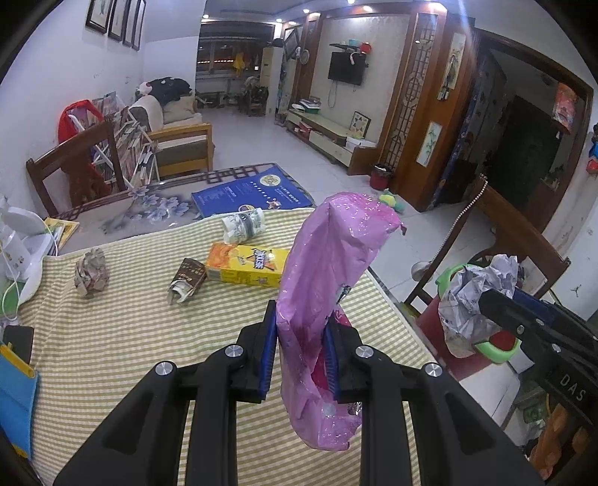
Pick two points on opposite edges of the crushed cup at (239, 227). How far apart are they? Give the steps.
True size ≈ 8.0 cm
Endpoints: (224, 231), (264, 222)
Size in the image = sqrt((264 - 224)^2 + (231 - 222)^2) = 41 px
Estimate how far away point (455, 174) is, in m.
2.111
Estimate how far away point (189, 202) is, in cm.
51.3
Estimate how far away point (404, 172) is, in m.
2.215
